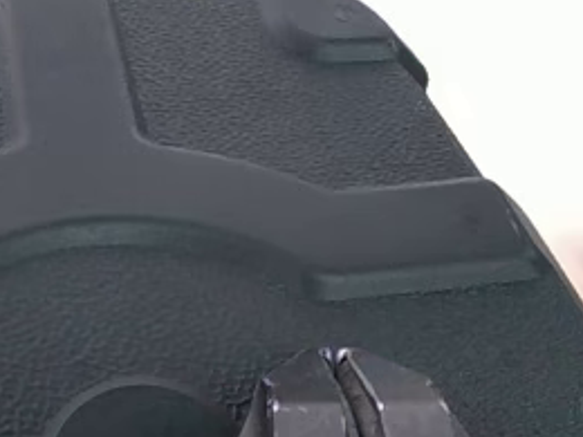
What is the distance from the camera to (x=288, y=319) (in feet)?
0.371

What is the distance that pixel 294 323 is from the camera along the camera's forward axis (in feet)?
0.370

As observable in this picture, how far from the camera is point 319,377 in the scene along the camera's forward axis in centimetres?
8.1

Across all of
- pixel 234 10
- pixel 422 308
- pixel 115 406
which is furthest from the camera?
pixel 234 10

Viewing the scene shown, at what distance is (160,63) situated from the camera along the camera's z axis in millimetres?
145

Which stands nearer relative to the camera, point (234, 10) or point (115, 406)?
point (115, 406)

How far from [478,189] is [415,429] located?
74mm

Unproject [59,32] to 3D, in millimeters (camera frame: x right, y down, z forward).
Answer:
(-37, -29, 145)

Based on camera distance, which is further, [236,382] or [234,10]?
[234,10]

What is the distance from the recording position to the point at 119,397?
98mm

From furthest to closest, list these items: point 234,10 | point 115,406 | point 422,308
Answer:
point 234,10, point 422,308, point 115,406

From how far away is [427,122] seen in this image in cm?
15.3

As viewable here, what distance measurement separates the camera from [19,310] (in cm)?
10.3

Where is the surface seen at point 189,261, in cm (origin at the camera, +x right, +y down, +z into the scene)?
(-1.3, 0.6, 11.5)

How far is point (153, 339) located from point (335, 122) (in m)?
0.055

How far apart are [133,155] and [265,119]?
2.5cm

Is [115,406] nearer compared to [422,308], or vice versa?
[115,406]

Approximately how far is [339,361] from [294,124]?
0.060m

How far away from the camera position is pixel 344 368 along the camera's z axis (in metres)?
0.088

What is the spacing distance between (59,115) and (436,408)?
2.97 inches

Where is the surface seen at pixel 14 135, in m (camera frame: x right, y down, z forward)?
(-0.038, -0.011, 0.123)

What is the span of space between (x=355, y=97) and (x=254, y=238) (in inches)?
1.76

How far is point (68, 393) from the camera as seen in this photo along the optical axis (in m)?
0.096
